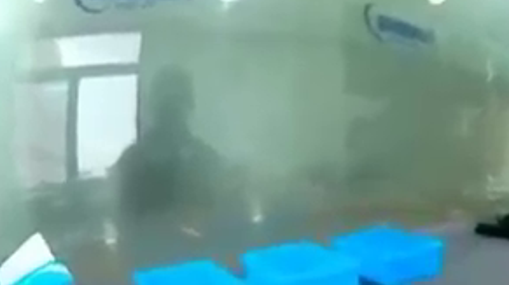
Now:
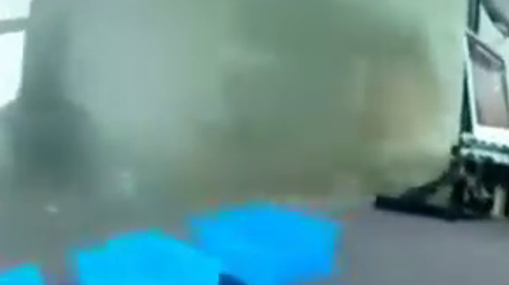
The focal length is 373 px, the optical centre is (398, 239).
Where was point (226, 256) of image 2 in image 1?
[360, 258]
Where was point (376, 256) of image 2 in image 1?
[473, 266]
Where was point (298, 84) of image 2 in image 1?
[408, 131]
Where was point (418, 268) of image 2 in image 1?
[504, 275]
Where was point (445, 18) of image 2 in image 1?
out of view
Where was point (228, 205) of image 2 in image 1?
[353, 229]
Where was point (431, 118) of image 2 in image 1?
out of view
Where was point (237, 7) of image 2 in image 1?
[354, 69]
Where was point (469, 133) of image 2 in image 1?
out of view
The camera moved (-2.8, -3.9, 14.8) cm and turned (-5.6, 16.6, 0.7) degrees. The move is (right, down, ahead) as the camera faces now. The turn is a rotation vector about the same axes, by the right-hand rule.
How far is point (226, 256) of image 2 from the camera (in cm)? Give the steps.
Match in image 1: (360, 258)
Lens distortion: too large to triangulate
Depth: about 37.9 cm
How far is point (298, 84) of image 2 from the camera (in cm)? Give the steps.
Match in image 1: (408, 131)
Lens distortion: too large to triangulate
Depth: about 69.6 cm
